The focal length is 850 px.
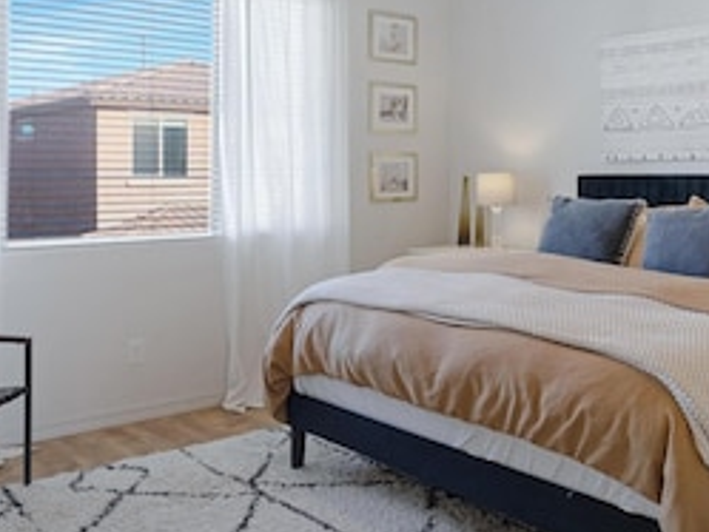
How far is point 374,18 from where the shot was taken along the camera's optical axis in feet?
17.5

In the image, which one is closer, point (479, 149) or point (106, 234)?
point (106, 234)

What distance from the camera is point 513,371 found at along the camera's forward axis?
8.63 feet

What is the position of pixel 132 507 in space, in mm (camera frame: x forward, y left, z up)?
(3440, 838, -900)

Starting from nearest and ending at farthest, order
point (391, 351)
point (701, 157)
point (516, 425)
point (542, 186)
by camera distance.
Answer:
point (516, 425) < point (391, 351) < point (701, 157) < point (542, 186)

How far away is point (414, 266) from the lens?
389 cm

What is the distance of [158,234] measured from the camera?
186 inches

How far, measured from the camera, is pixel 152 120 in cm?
463

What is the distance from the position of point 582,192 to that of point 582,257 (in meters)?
1.15

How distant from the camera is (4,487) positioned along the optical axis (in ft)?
12.1

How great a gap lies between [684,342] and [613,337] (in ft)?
0.66

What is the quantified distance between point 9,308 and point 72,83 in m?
1.15

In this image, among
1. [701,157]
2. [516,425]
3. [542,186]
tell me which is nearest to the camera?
[516,425]

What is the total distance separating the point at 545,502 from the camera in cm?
263

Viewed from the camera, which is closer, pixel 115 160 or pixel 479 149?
pixel 115 160

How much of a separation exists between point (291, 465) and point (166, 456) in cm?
60

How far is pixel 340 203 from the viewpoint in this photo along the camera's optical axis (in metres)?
5.18

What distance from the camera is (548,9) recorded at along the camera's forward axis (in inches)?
200

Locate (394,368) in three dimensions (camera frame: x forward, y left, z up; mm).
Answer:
(3057, -146, -345)

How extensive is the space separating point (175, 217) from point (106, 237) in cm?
41

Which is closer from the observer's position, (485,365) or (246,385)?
(485,365)

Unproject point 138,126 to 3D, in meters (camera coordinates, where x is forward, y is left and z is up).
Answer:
(4.59, 1.16, 0.77)

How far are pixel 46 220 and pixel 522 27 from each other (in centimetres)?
305
